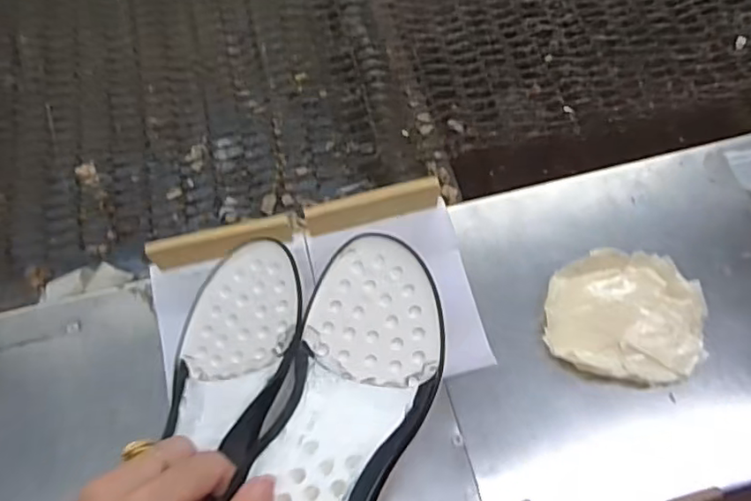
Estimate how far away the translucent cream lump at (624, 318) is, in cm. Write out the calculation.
Edge pixels: (543, 316), (707, 316)
Physical size ≈ 12.2 cm
Size in the image = 707 - 543 = 164 px
Focal length ≈ 610 px
Depth = focal length × physical size / size in the image = 610 × 12.2 / 164 = 45.4 cm
